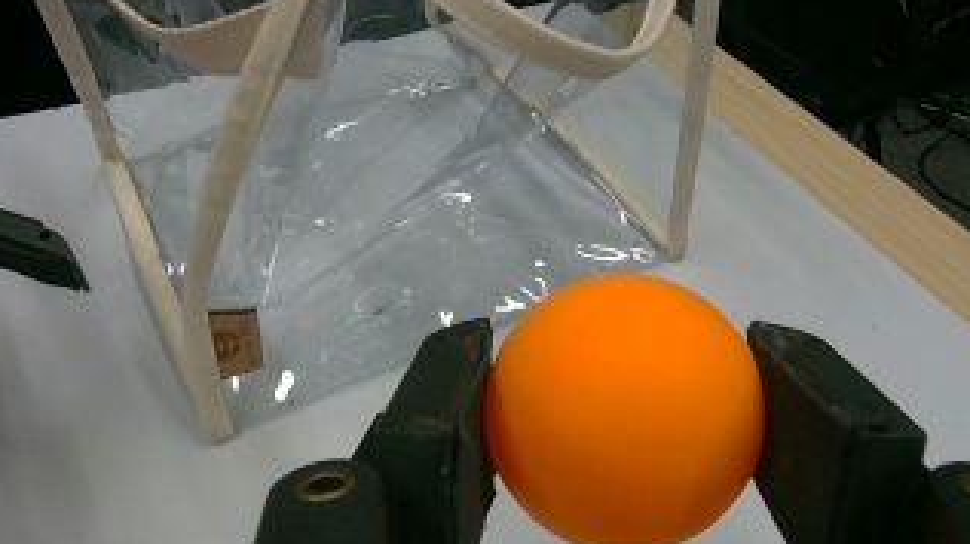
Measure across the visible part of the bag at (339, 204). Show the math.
Physical size ≈ 30.0 cm
Endpoints: (117, 204), (690, 204)
Apparent size = 690 - 117 = 573 px
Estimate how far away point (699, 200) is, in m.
0.401
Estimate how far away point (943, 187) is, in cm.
147.1
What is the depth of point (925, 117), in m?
1.634
